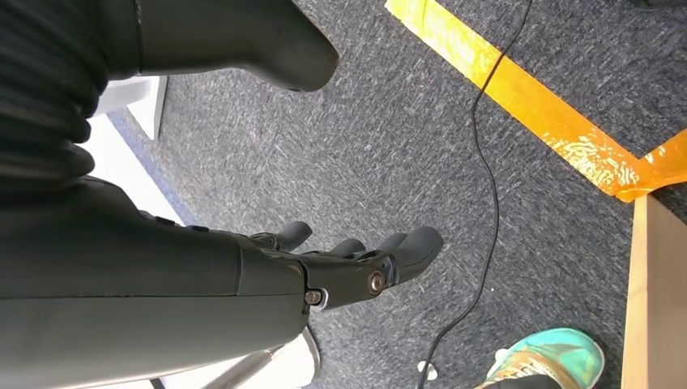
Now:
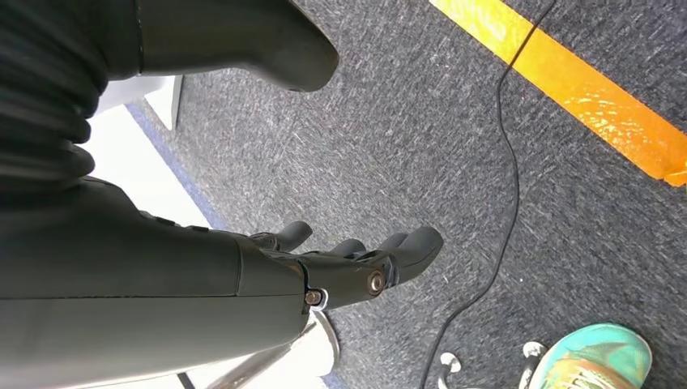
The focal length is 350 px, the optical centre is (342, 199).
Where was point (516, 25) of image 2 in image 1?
[483, 50]
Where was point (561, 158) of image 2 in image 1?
[527, 174]
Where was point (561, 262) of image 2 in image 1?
[528, 272]
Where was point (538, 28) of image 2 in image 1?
[504, 55]
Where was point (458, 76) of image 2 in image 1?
[432, 96]
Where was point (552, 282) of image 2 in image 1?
[521, 291]
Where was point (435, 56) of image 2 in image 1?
[410, 76]
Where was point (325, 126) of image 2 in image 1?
[306, 139]
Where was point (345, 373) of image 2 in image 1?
[326, 383]
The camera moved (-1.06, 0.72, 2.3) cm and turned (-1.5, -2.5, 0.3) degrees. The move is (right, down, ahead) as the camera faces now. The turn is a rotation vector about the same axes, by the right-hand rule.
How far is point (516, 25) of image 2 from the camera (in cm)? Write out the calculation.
Same point in image 1: (483, 50)
Lens distortion: small
Without the rotation = (483, 50) rotated by (1.5, 2.5, -0.3) degrees = (502, 35)
Disparity in x = 502 - 516 = -14 px
Pixels from centre = 502 - 342 = 160 px
Depth = (focal length * move right - pixels from centre * move ahead) / disparity = (350 * (-1.06) - 160 * 2.3) / (-14) = (-371 - 368) / (-14) = -739 / (-14) = 52.8 cm
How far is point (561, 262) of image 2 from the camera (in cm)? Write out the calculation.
Same point in image 1: (528, 272)
Lens distortion: small
Without the rotation = (528, 272) rotated by (1.5, 2.5, -0.3) degrees = (547, 263)
Disparity in x = 547 - 561 = -14 px
Pixels from centre = 547 - 342 = 205 px
Depth = (focal length * move right - pixels from centre * move ahead) / disparity = (350 * (-1.06) - 205 * 2.3) / (-14) = (-371 - 471.5) / (-14) = -842.5 / (-14) = 60.2 cm
